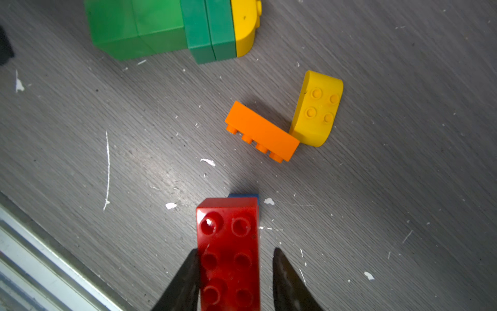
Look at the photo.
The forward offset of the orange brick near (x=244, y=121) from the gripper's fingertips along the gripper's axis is 3.0 inches.
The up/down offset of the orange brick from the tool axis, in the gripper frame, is 1.9 inches up.
